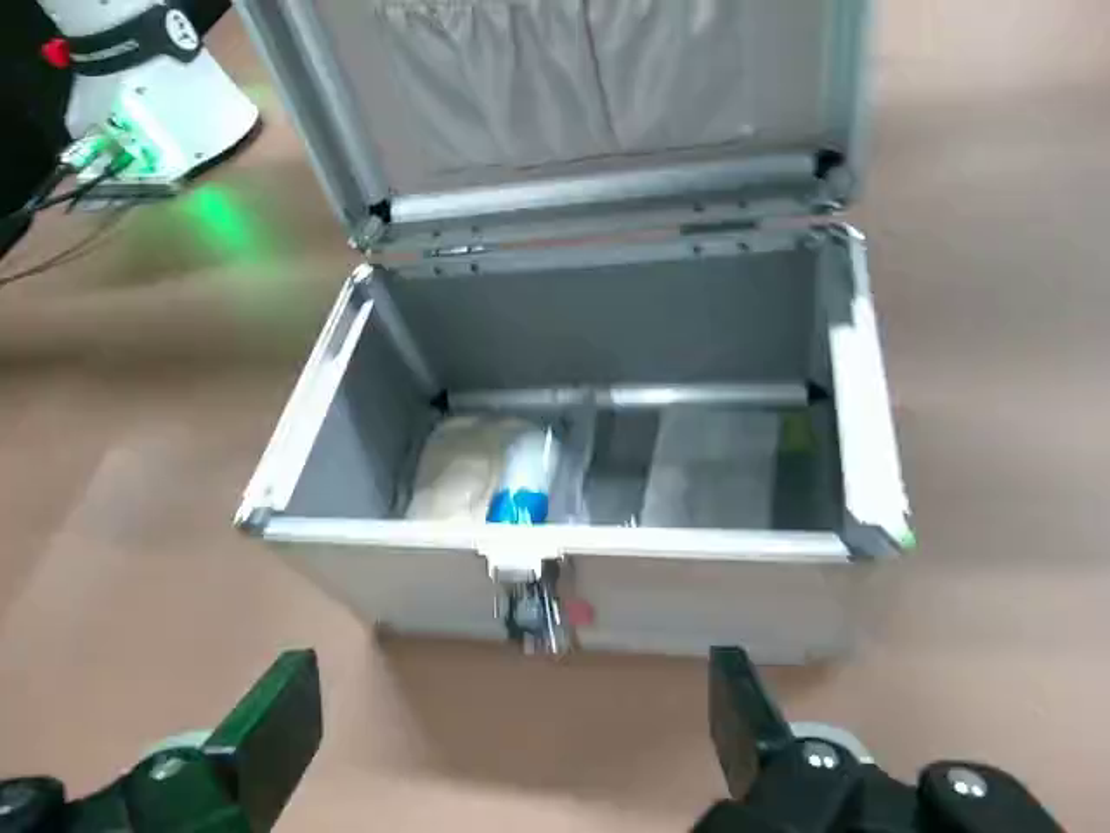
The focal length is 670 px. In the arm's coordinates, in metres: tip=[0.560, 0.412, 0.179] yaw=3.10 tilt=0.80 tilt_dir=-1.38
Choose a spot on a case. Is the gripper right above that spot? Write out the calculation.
Case: at (574, 599)
Where the gripper would land: (631, 783)
Error right in the picture ≈ -0.008 m
Error up in the picture ≈ 0.055 m
Picture right, in the arm's axes = (cos(yaw), sin(yaw)) = (cos(3.10), sin(3.10)) = (-0.999, 0.042)
Picture up, in the arm's axes = (-sin(yaw), cos(yaw)) = (-0.042, -0.999)
Move = error right · picture right + error up · picture up = -0.008 · (-0.999, 0.042) + 0.055 · (-0.042, -0.999) = (0.006, -0.055) m
Target = tip + move = (0.560, 0.412) + (0.006, -0.055) = (0.566, 0.357) m
Distance to move = √(0.006² + (-0.055)²) = 0.055 m
Lined up (within 0.02 m)? 0.055 ≥ 0.02, so no
